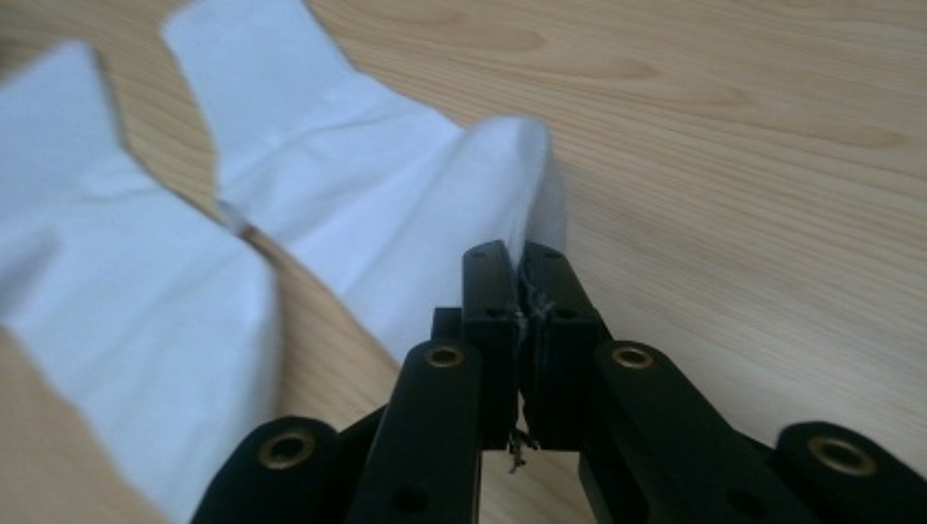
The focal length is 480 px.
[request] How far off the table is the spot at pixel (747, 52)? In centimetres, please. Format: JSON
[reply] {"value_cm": 0.0}
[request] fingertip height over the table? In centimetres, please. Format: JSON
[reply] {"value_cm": 4.5}
